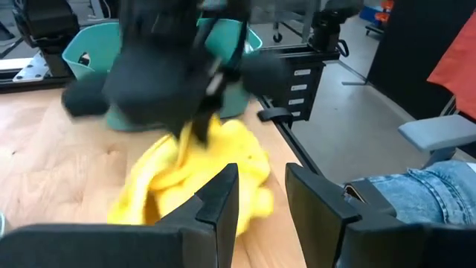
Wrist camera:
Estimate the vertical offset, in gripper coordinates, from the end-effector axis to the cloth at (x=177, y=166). Move 55 mm down.
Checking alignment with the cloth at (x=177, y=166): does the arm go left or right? Pretty sure it's left.
